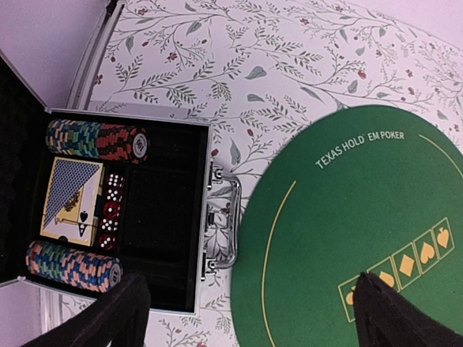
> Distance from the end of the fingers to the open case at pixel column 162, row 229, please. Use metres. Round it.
The gap is 0.20 m.
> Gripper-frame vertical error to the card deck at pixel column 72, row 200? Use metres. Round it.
Move the gripper 0.06 m down.
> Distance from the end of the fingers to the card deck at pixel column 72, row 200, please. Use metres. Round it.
The gap is 0.24 m.
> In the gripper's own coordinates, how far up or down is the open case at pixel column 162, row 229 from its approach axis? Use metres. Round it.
You'd move 0.10 m down.
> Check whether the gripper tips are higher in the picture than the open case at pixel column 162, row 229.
No.
